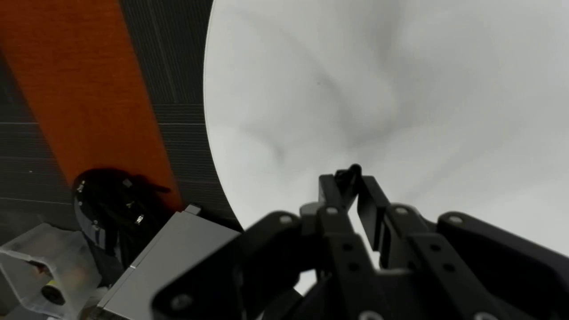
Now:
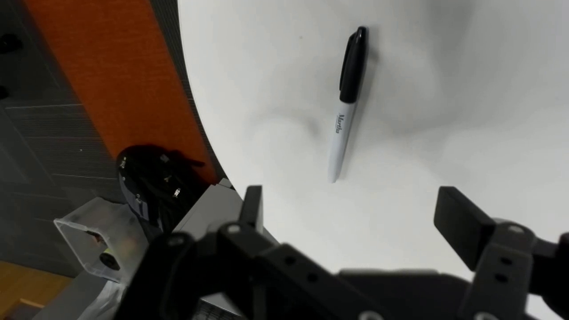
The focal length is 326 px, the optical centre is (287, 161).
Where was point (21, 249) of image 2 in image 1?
out of view
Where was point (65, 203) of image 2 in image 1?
[4, 229]
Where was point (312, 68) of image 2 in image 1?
[326, 111]
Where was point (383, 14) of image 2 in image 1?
[392, 72]
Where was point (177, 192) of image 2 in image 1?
[139, 218]
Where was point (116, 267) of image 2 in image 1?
[60, 302]
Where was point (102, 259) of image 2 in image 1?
[44, 292]
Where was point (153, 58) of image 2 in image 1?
[124, 81]
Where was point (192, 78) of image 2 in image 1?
[208, 113]
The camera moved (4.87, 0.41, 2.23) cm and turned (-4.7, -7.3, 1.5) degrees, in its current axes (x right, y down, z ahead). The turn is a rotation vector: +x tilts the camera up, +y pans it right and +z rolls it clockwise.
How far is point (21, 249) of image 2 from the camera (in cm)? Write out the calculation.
Same point in image 1: out of view, so can't triangulate
Depth ≈ 293.7 cm
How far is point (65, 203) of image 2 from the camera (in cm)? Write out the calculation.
Same point in image 1: (4, 229)
Lens distortion: small
Corrected for the turn = (4, 229) rotated by (4.7, 7.3, -1.5) degrees = (74, 203)
Parallax in x = 74 - 65 = 9 px, too small to triangulate
Depth ≈ 215.4 cm
